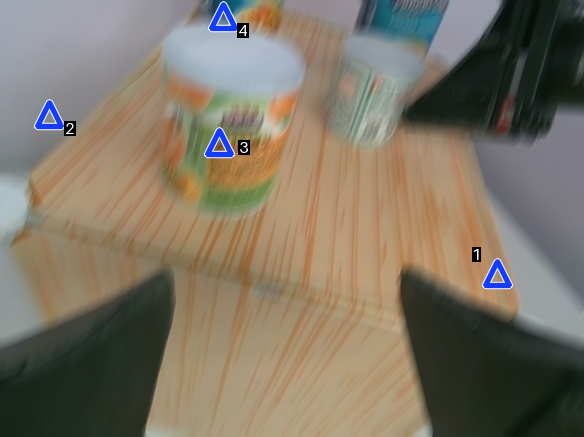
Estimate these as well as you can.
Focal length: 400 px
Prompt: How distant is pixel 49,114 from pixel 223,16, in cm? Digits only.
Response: 37.3

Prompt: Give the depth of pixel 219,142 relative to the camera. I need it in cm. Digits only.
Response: 21.0

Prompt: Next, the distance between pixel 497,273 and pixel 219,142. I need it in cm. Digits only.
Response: 19.3

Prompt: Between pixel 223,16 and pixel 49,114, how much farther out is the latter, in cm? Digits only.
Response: 21.4

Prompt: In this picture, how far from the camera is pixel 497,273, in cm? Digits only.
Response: 25.7

